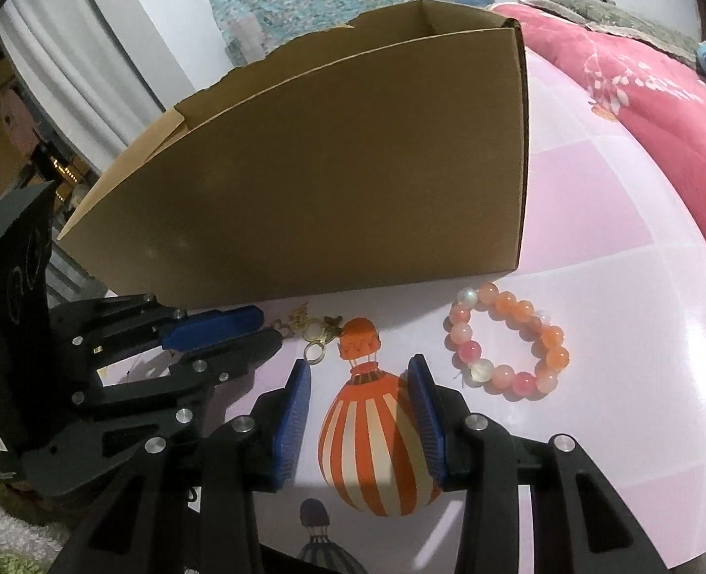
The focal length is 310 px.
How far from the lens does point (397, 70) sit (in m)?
0.065

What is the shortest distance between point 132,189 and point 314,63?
22.0 centimetres

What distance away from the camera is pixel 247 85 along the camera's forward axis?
250 millimetres

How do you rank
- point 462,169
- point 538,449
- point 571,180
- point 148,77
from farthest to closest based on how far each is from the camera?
point 148,77, point 571,180, point 462,169, point 538,449

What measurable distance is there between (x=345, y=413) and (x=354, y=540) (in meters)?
0.060

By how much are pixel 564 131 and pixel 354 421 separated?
9.19 inches

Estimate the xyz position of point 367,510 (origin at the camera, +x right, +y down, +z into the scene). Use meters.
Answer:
(0.005, 0.092, 0.100)

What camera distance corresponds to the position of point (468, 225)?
0.114 metres

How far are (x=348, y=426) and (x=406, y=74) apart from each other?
0.133 metres

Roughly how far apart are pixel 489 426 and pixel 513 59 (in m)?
0.102

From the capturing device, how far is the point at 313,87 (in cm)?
7.1

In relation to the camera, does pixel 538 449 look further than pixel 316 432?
No

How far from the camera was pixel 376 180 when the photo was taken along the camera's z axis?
0.327 feet

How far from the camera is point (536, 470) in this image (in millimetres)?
59

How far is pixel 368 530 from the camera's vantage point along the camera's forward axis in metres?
0.095

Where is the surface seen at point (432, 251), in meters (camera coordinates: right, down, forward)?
(0.035, -0.016, 0.130)

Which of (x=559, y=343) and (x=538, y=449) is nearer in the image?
(x=538, y=449)

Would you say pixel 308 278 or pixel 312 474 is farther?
pixel 308 278

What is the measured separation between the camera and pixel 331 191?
106 mm

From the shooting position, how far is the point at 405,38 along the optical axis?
20.2cm

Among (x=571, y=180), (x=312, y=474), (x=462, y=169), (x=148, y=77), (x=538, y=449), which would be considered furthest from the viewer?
(x=148, y=77)

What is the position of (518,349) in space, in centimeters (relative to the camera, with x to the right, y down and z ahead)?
(7.1, 2.6, 11.5)

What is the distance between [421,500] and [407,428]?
32 mm
